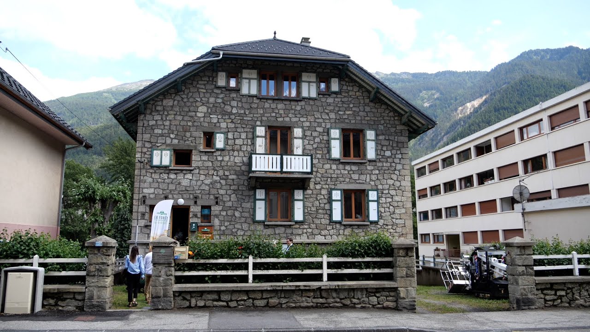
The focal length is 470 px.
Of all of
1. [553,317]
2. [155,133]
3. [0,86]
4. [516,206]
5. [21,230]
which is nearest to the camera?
[553,317]

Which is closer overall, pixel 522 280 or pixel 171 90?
pixel 522 280

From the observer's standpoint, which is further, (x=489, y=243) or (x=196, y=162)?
(x=489, y=243)

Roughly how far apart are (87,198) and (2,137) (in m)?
8.59

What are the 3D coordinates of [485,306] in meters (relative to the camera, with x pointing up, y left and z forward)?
(-3.67, -4.97, 12.19)

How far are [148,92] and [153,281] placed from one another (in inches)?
376

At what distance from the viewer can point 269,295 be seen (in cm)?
1065

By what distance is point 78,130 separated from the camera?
2921 inches

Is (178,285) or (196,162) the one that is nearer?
(178,285)

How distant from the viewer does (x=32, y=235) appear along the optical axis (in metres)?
10.5

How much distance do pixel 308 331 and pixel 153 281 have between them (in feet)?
12.4

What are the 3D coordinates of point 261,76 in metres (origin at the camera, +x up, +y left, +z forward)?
(3.72, 1.39, 19.36)

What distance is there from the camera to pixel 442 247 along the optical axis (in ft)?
150

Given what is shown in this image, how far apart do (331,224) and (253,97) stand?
6.01 metres

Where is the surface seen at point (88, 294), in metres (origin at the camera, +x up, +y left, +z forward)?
(-2.73, 4.37, 9.89)

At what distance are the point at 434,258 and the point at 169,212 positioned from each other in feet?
53.5

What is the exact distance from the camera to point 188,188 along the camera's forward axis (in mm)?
18000

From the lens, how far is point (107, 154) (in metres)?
43.9

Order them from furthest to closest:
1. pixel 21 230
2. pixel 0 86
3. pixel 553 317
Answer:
1. pixel 21 230
2. pixel 0 86
3. pixel 553 317

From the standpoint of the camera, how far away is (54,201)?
18.4 m

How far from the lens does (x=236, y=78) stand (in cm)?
1905

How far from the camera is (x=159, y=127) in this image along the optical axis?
59.8 feet

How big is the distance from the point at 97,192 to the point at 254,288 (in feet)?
47.2
